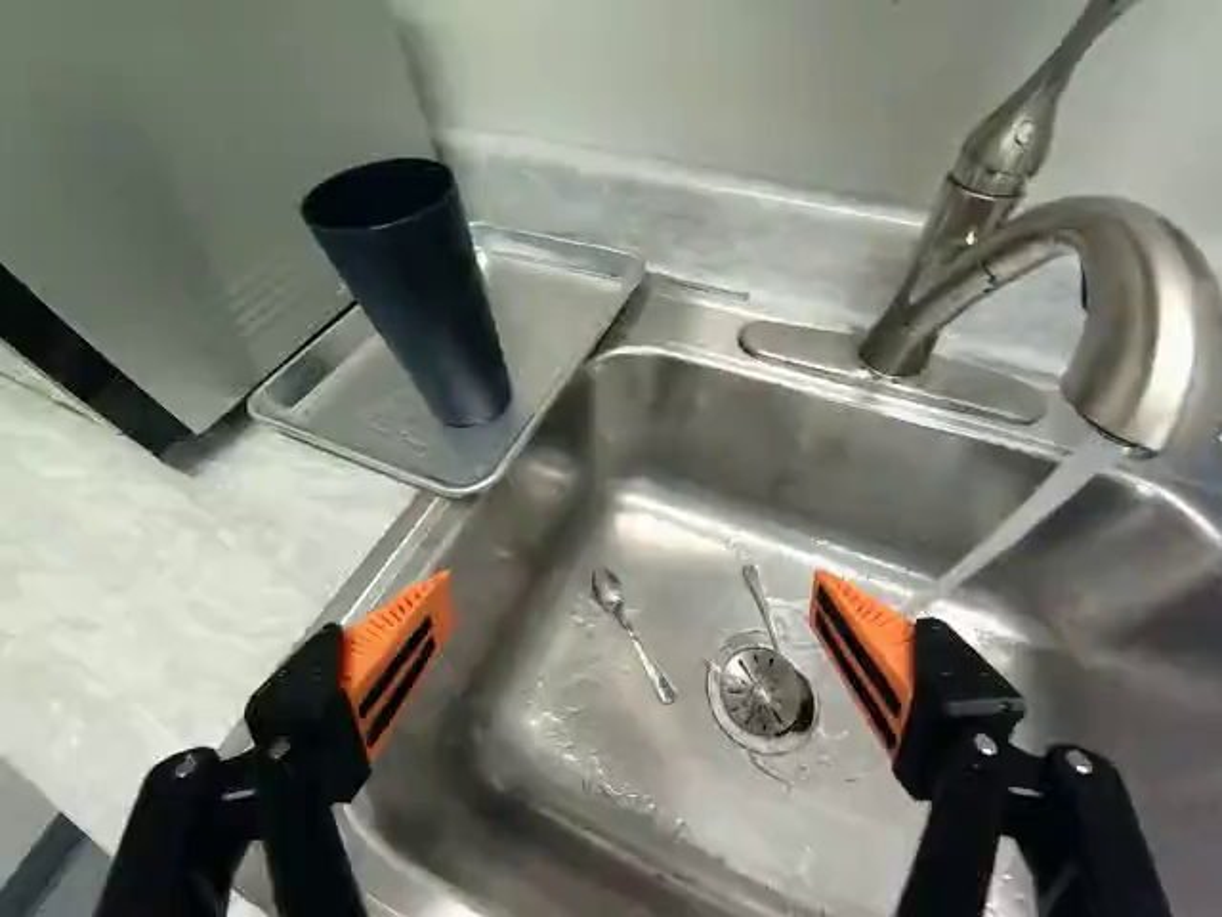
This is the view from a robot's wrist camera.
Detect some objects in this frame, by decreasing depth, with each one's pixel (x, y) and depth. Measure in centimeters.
1. metal spoon: [606, 585]; 51.2 cm
2. metal tray: [552, 298]; 47.6 cm
3. metal sink strainer: [758, 698]; 46.4 cm
4. stainless steel sink: [564, 753]; 43.1 cm
5. dark blue cup: [396, 232]; 24.1 cm
6. metal faucet: [1144, 369]; 15.3 cm

